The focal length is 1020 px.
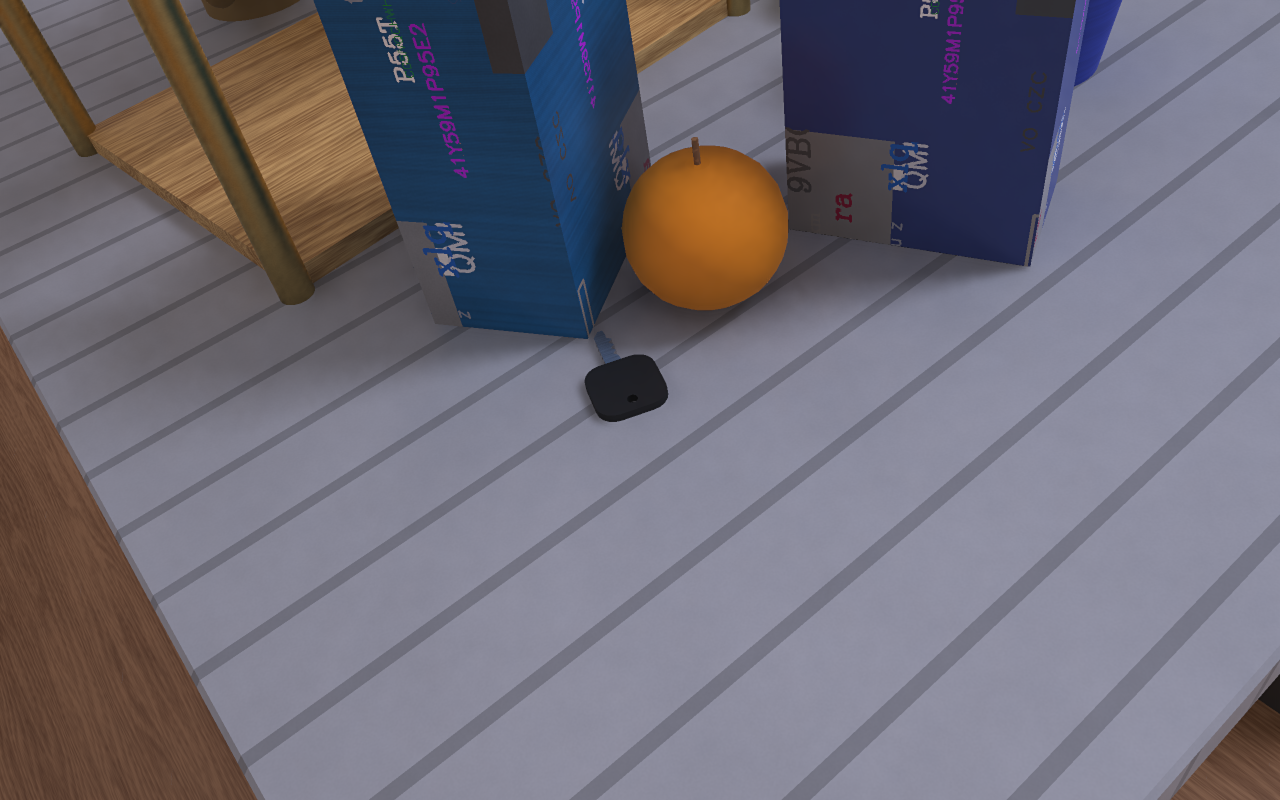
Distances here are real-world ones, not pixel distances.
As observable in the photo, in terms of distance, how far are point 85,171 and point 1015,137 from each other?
0.47m

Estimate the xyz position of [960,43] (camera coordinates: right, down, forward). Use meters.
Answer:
(0.107, -0.119, 0.342)

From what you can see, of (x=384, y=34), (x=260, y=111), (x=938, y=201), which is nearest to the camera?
(x=384, y=34)

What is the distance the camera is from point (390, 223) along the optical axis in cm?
46.6

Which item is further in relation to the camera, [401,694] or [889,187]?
[889,187]

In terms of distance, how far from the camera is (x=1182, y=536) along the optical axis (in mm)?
302

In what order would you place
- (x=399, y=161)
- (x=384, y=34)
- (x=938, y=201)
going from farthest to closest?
(x=938, y=201) → (x=399, y=161) → (x=384, y=34)

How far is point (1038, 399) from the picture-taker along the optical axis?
0.35m

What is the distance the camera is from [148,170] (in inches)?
20.41

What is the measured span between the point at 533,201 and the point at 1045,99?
6.95 inches

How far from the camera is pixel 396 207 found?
14.79 inches

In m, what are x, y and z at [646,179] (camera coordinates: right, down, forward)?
(0.002, -0.081, 0.375)

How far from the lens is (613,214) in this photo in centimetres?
41.0

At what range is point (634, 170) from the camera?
42.9 centimetres

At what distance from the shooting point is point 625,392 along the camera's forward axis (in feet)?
1.22

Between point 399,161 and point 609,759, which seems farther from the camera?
point 399,161

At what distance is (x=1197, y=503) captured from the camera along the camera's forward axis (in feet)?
1.01

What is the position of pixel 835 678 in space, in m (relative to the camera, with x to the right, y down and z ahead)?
(0.055, 0.078, 0.286)

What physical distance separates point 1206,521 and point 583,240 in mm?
226

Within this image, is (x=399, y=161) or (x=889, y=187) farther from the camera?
(x=889, y=187)

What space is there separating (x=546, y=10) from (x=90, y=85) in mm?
431

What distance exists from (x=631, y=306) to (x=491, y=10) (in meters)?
0.14

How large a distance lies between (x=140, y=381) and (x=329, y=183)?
12.9 centimetres
